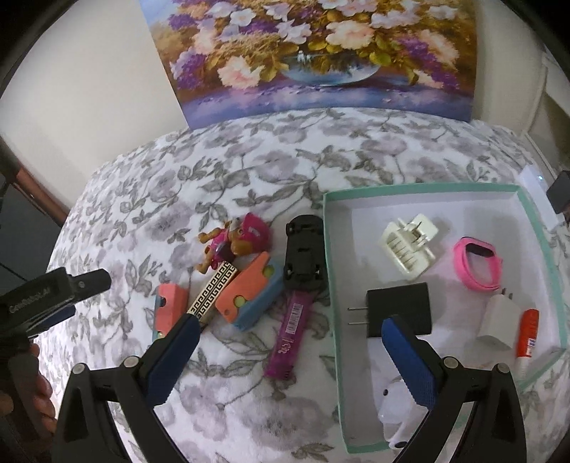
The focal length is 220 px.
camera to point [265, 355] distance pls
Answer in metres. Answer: About 0.181 meters.
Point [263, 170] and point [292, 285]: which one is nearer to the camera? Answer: Point [292, 285].
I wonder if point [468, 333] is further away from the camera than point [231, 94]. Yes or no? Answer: No.
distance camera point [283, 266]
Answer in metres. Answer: About 0.195 meters.
